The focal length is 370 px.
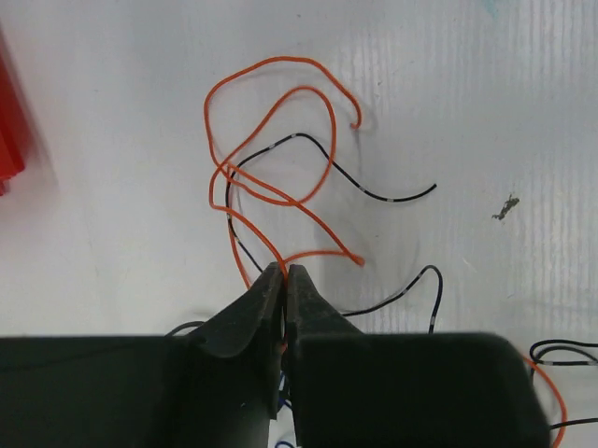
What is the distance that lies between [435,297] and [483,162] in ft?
0.208

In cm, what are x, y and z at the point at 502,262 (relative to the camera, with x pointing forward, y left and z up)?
(15.7, -8.7, -1.4)

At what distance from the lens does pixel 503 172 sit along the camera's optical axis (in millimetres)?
150

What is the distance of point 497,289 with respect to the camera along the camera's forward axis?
0.524ft

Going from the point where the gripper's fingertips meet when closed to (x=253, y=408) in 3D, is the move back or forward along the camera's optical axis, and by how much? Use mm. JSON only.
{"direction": "back", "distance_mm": 84}

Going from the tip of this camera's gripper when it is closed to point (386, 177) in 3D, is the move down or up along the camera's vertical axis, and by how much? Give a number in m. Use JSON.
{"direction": "up", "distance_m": 0.040}

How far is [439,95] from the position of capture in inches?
6.00

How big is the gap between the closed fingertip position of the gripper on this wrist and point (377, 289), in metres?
0.053

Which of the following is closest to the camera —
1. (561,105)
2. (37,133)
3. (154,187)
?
(561,105)

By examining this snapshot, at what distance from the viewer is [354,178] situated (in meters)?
0.172

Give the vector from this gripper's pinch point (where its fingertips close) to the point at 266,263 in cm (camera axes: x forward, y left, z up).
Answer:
(4.7, 1.3, -0.2)

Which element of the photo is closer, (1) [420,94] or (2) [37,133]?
(1) [420,94]

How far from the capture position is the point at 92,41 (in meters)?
0.207

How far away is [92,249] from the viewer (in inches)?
9.43

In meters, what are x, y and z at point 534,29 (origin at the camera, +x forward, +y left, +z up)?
(0.137, -0.088, 0.076)

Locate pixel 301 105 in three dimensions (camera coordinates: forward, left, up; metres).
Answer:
(0.173, 0.000, 0.059)

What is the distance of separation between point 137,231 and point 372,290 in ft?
0.475

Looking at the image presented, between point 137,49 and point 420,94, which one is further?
point 137,49

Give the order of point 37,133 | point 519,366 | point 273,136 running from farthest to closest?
point 37,133 → point 273,136 → point 519,366

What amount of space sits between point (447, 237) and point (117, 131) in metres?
0.191

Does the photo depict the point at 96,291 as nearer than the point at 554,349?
No

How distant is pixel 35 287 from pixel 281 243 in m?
0.204

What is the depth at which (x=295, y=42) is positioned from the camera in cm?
16.8

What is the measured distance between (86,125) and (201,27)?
0.097 meters

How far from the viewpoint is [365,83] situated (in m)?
0.161

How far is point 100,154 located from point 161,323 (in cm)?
11.1

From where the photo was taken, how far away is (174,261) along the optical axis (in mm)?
218
